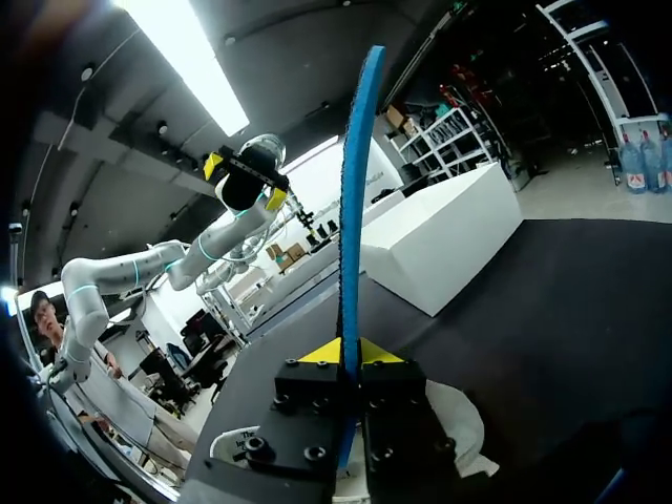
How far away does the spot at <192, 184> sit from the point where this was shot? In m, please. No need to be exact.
2.91 meters

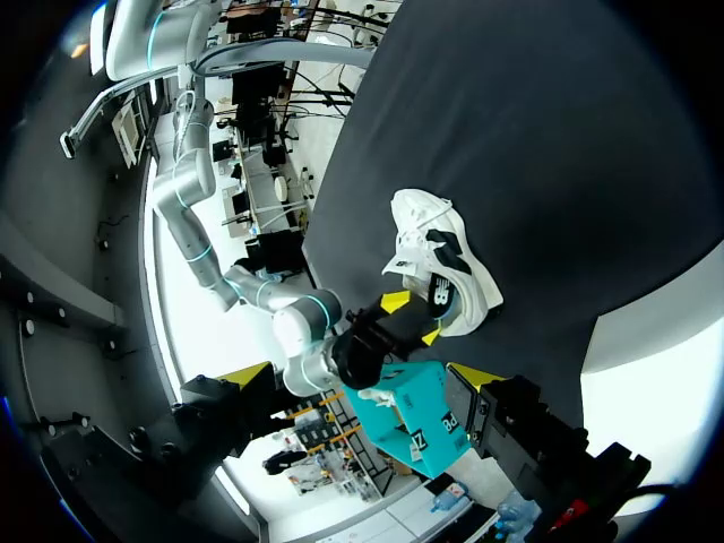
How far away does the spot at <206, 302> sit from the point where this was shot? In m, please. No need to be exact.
2.96 meters

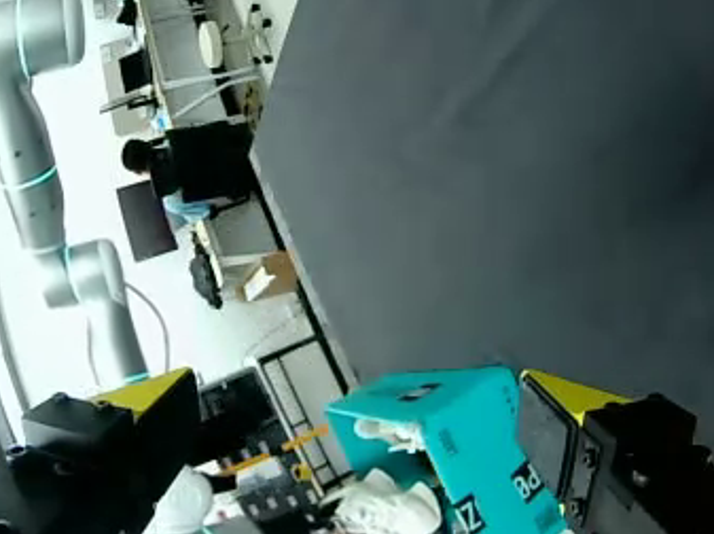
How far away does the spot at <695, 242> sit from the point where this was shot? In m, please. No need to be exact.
0.29 meters

